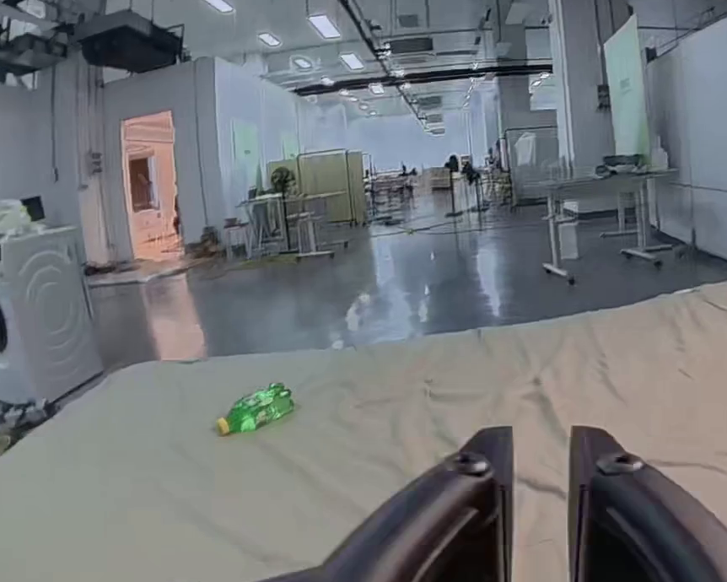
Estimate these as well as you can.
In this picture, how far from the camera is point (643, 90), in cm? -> 337.2 centimetres
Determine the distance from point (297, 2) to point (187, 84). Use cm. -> 228.3 centimetres
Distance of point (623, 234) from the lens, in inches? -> 175.5 inches
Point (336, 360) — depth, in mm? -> 1182 millimetres
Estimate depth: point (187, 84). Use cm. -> 691.8 centimetres
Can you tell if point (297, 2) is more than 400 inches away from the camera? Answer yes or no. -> no
